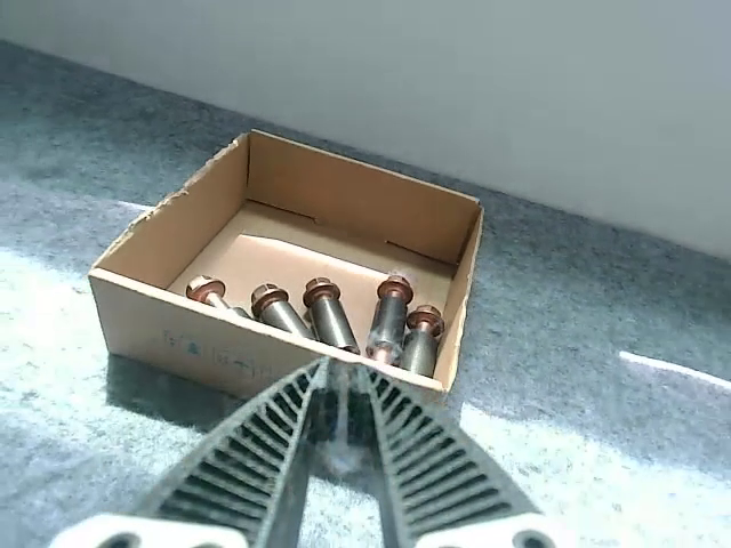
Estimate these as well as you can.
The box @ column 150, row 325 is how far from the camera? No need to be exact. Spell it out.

twenty-two centimetres

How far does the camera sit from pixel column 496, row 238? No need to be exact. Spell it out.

thirty-eight centimetres

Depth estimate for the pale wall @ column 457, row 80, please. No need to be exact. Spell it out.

thirty-nine centimetres

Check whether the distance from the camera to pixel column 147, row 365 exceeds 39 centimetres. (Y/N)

N

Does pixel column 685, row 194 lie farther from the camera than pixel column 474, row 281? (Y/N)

Y

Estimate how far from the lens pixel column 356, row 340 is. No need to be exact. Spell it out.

twenty-seven centimetres

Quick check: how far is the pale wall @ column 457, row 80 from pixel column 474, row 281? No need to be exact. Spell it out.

sixteen centimetres

